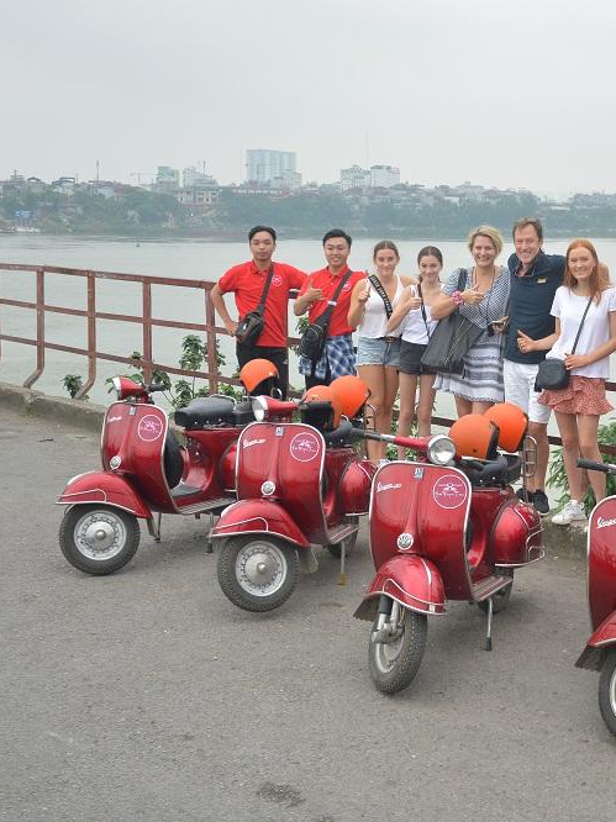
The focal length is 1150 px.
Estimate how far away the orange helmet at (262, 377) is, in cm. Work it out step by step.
Opposite edges: (239, 377), (279, 377)
Real size: about 21.8 cm
Apparent size = 279 - 239 = 40 px
Distance = focal length * real size / apparent size = 1150 * 21.8 / 40 = 626.8 cm
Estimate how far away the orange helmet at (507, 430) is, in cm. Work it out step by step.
Opposite edges: (495, 404), (517, 451)
Real size: about 24.1 cm
Apparent size = sqrt((517 - 495)^2 + (451 - 404)^2) = 52 px
Distance = focal length * real size / apparent size = 1150 * 24.1 / 52 = 533.0 cm
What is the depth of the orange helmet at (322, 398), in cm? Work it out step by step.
Opposite edges: (322, 384), (322, 430)
Real size: about 24.3 cm
Apparent size = 430 - 384 = 46 px
Distance = focal length * real size / apparent size = 1150 * 24.3 / 46 = 607.5 cm
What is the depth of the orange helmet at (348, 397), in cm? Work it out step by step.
Opposite edges: (350, 375), (350, 419)
Real size: about 23.5 cm
Apparent size = 419 - 375 = 44 px
Distance = focal length * real size / apparent size = 1150 * 23.5 / 44 = 614.2 cm
